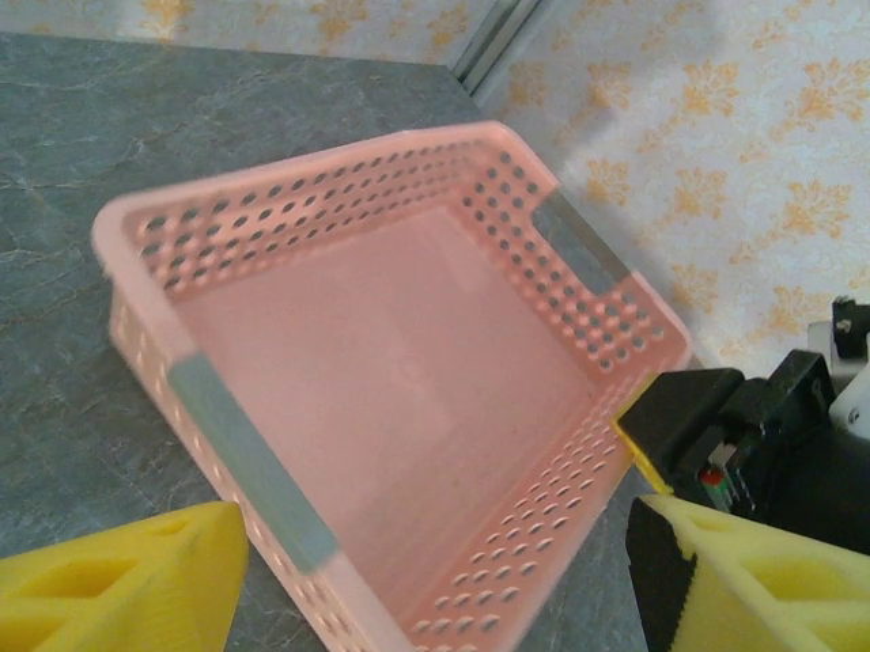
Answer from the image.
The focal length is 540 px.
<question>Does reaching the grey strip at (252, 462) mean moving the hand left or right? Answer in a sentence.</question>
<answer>To bring the tool in line with the grey strip at (252, 462), nudge it left.</answer>
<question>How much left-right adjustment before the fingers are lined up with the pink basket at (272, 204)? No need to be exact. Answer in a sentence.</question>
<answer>With respect to the gripper tips, the lateral displacement of the pink basket at (272, 204) is 8 centimetres to the left.</answer>
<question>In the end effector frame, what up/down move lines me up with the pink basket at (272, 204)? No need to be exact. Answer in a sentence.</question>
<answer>The up/down move of the end effector in its own frame that lines it up with the pink basket at (272, 204) is 1 centimetre up.</answer>
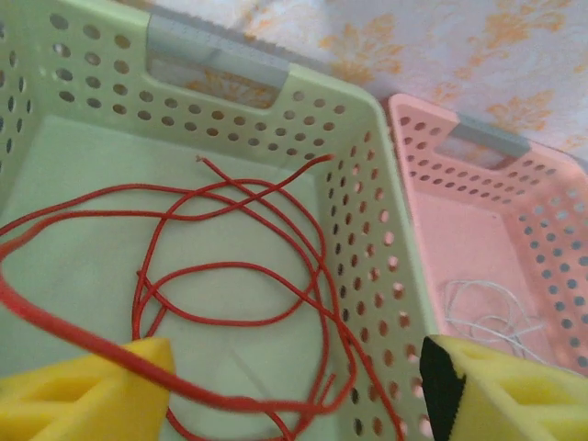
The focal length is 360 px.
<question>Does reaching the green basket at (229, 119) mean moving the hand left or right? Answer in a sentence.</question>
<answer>To bring the tool in line with the green basket at (229, 119), nudge it left.</answer>
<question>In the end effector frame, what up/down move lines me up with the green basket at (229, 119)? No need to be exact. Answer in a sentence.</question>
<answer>The up/down move of the end effector in its own frame that lines it up with the green basket at (229, 119) is 3 centimetres up.</answer>
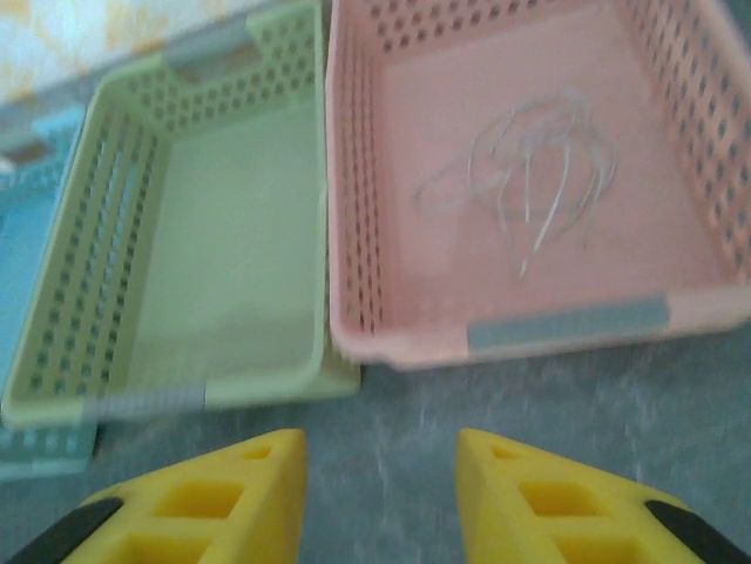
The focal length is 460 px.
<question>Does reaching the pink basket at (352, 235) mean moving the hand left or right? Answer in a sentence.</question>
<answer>To bring the tool in line with the pink basket at (352, 235), nudge it left.</answer>
